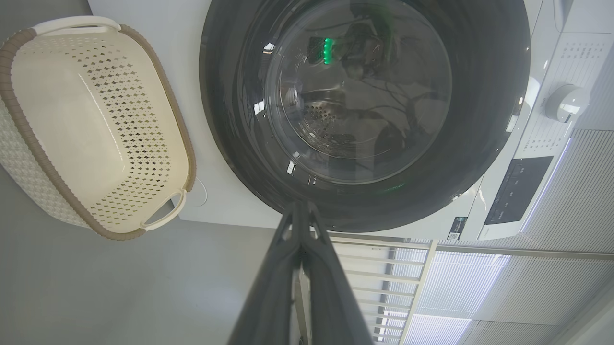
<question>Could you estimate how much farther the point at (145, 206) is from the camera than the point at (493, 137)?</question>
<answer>about 71 millimetres</answer>
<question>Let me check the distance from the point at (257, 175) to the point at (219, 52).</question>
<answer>about 209 millimetres</answer>
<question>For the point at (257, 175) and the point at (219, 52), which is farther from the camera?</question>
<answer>the point at (257, 175)</answer>
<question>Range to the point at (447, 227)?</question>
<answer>about 485 millimetres</answer>
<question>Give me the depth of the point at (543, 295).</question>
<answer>about 725 millimetres</answer>
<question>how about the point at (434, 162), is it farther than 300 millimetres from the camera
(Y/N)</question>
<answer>Y</answer>
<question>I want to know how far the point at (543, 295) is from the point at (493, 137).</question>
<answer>about 796 millimetres</answer>
